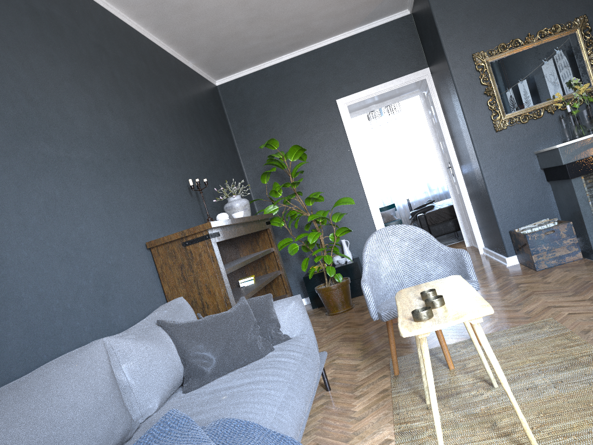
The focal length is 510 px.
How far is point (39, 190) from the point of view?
2421 millimetres

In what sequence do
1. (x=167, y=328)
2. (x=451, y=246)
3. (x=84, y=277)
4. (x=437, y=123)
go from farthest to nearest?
(x=451, y=246) → (x=437, y=123) → (x=84, y=277) → (x=167, y=328)

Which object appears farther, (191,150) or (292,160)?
(292,160)

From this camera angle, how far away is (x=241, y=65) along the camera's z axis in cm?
613

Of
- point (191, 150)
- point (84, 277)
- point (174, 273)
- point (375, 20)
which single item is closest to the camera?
point (84, 277)

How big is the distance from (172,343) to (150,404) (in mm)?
316

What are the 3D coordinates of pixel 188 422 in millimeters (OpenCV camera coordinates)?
(-345, 612, 1642)

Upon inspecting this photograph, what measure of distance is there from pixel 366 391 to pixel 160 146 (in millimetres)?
2450

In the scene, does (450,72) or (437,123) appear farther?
(437,123)

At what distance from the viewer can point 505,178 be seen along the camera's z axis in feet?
16.1

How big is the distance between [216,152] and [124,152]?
2152 mm

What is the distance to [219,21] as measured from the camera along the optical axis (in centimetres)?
475

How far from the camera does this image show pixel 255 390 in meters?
2.07

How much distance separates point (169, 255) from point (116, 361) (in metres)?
1.24

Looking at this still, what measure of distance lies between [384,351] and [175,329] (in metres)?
1.61

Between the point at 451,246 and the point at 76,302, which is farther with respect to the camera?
the point at 451,246

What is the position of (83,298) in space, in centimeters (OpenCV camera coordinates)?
(-104, 33, 249)

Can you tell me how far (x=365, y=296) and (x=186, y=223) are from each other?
1.82 meters

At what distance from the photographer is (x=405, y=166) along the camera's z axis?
10539mm

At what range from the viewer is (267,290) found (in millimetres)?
5063

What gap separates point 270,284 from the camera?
506 centimetres

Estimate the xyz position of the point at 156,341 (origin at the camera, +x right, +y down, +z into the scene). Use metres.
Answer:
(-0.62, 0.49, 2.27)

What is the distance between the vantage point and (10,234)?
215cm
